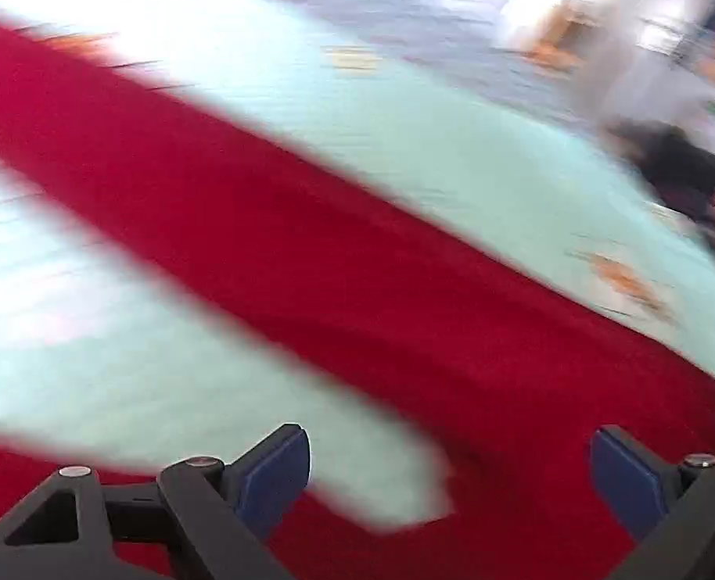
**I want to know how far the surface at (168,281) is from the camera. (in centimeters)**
25.0 centimetres

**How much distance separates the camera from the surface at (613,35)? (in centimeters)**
254.2 centimetres

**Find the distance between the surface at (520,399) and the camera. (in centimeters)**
29.4 centimetres

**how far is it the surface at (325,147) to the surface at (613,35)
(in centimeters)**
274.8 centimetres

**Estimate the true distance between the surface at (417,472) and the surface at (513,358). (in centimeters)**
11.3 centimetres

